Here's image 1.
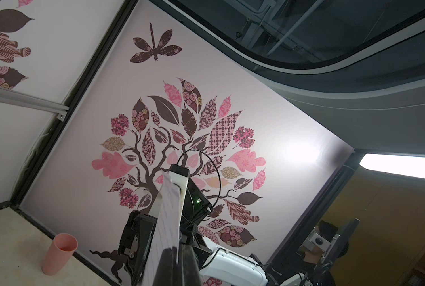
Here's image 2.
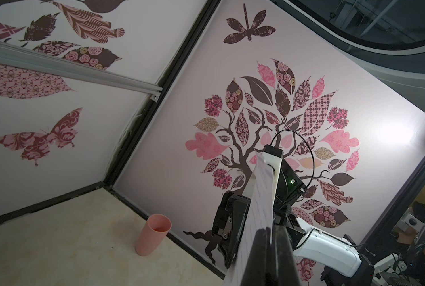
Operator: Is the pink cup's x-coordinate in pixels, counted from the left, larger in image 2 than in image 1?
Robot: yes
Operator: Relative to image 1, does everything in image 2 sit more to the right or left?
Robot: right
